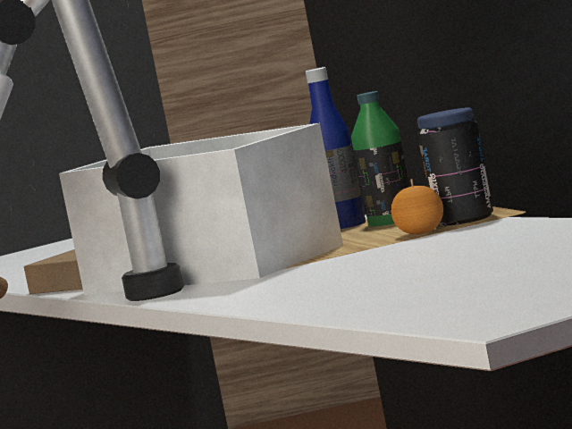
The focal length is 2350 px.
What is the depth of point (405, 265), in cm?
288.8
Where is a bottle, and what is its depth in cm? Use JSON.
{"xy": [378, 160], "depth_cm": 330.5}
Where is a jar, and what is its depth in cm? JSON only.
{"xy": [455, 165], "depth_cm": 315.4}
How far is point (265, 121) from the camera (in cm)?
608.9
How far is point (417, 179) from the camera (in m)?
3.995
